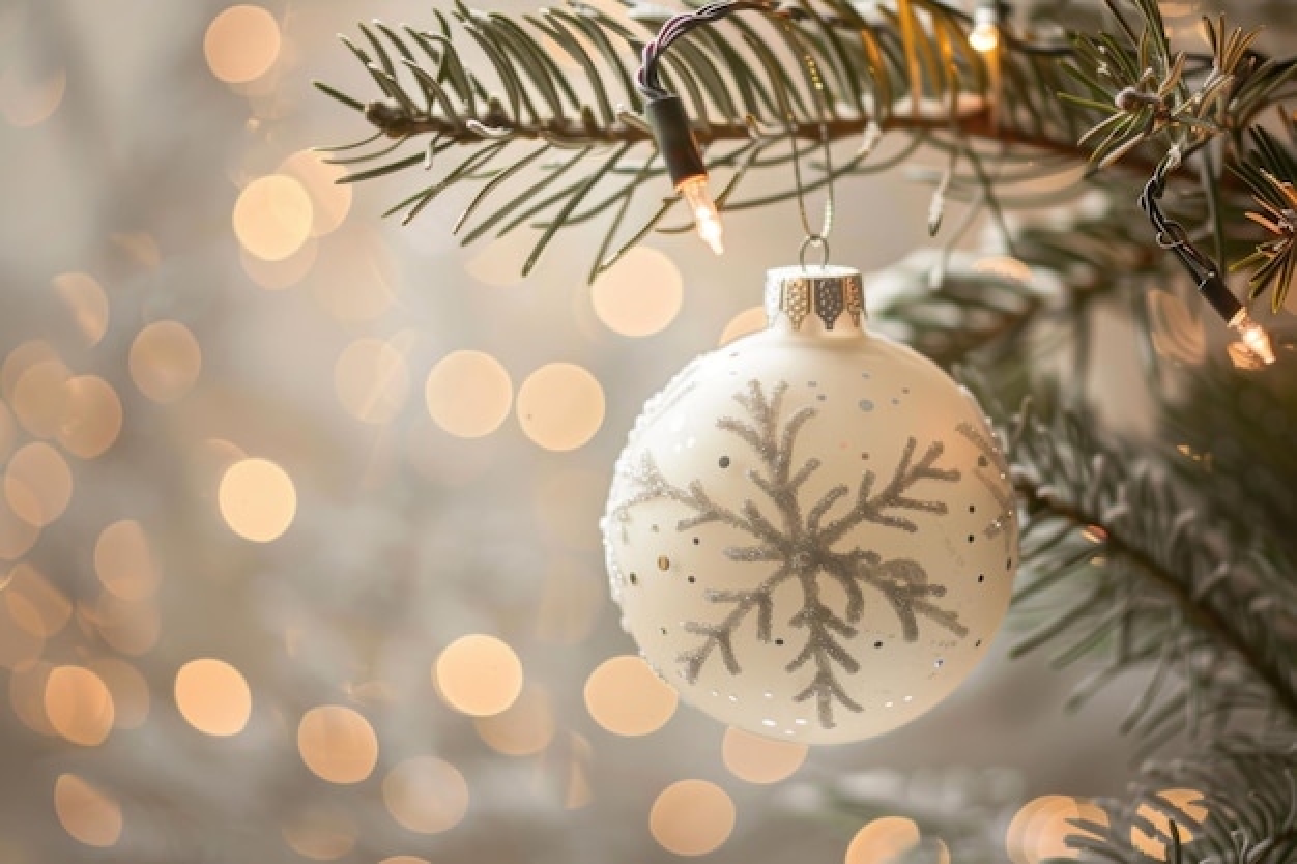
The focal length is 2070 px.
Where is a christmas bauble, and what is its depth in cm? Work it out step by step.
Pixel: (811, 523)
Endpoints: (806, 270), (815, 742)
Apparent size = √((815 - 806)² + (742 - 270)²) = 472 px
True size ≈ 8.2 cm
Distance from the camera = focal length · true size / apparent size = 2070 · 8.2 / 472 = 36.0 cm
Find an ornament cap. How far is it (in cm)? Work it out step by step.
Pixel: (815, 299)
Endpoints: (765, 295), (862, 303)
Apparent size = √((862 - 765)² + (303 - 295)²) = 97 px
True size ≈ 1.8 cm
Distance from the camera = focal length · true size / apparent size = 2070 · 1.8 / 97 = 38.4 cm
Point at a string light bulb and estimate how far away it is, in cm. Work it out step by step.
Pixel: (684, 164)
Endpoints: (657, 96), (719, 253)
Apparent size = √((719 - 657)² + (253 - 96)²) = 169 px
True size ≈ 2.7 cm
Distance from the camera = focal length · true size / apparent size = 2070 · 2.7 / 169 = 33.1 cm
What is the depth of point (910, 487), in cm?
35.6
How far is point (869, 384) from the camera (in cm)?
36.3
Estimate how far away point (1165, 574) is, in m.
0.452
